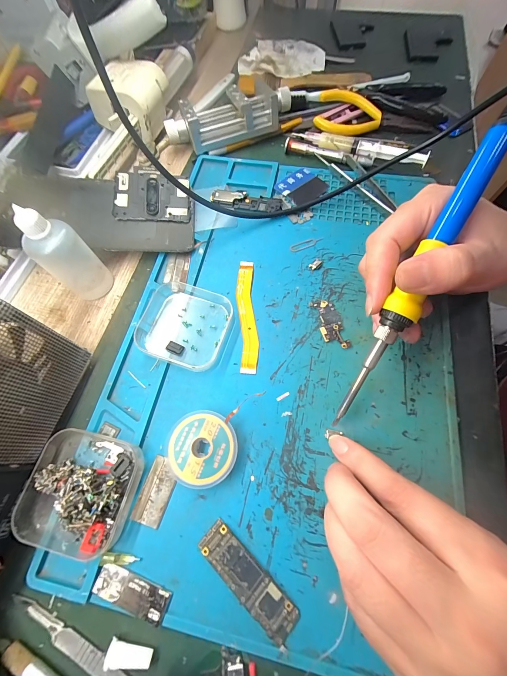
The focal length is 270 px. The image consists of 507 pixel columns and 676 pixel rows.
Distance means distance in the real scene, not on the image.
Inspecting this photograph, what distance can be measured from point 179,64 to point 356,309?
370 mm

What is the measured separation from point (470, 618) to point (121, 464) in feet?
0.601

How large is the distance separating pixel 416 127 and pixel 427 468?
0.344m

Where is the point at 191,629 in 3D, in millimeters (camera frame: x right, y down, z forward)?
(-34, 160, 146)

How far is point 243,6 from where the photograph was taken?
0.404 metres

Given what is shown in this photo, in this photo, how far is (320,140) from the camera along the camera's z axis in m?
0.290

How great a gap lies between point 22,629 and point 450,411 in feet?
0.955

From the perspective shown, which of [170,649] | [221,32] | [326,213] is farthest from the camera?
[221,32]

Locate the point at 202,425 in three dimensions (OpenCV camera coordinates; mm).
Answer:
(-34, 58, 177)

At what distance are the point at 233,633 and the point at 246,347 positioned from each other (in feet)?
0.548

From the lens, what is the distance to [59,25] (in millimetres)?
283

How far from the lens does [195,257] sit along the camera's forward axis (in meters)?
0.243

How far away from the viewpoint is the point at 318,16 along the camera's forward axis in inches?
16.31

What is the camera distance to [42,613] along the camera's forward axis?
153 mm

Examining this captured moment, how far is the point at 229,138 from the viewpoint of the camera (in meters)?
0.288

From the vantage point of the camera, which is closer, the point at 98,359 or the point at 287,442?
the point at 287,442

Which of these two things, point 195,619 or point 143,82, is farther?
point 143,82

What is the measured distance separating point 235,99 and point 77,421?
0.346m

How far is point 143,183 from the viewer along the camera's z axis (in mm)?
250

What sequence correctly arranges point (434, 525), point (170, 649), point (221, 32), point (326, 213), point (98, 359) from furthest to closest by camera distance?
point (221, 32)
point (326, 213)
point (98, 359)
point (170, 649)
point (434, 525)

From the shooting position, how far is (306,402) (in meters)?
0.192

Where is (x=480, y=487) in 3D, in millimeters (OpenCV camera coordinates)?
(224, 148, 264)

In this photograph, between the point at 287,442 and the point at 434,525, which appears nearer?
the point at 434,525
